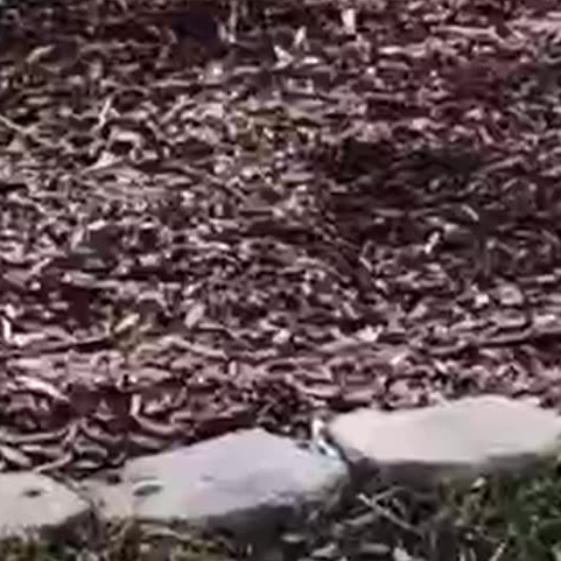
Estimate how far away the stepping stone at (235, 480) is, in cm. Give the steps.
Endpoints: (105, 517), (338, 457)
Actual span ≈ 26.8 cm
Span in the image = √((338 - 105)² + (517 - 457)²) = 241 px
Focal length ≈ 2550 px
Depth = focal length × actual span / span in the image = 2550 × 26.8 / 241 = 283.6 cm
